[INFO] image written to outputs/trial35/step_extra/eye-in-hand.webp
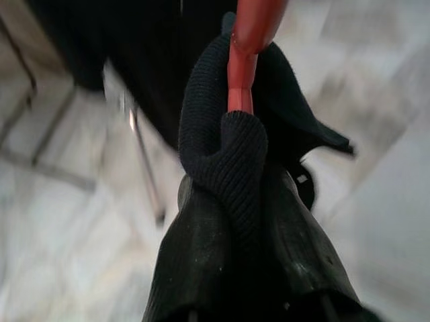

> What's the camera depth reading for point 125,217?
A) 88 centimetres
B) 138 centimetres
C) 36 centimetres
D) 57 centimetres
A) 88 centimetres
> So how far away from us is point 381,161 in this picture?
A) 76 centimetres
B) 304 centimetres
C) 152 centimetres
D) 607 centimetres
A) 76 centimetres
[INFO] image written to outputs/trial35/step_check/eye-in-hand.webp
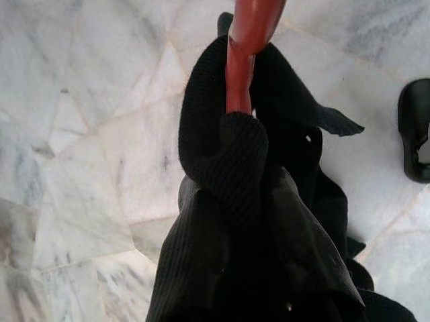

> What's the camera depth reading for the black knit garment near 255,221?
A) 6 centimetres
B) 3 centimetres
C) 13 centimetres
A) 6 centimetres
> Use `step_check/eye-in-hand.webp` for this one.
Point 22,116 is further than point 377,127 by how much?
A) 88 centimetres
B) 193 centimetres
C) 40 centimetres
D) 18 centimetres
C) 40 centimetres
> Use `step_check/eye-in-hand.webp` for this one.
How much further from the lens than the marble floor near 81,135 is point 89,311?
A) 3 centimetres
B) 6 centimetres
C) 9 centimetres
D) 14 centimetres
D) 14 centimetres
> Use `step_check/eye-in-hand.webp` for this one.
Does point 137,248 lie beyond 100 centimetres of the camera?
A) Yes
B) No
B) No
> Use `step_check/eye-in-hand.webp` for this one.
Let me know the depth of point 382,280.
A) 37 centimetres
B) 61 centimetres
B) 61 centimetres
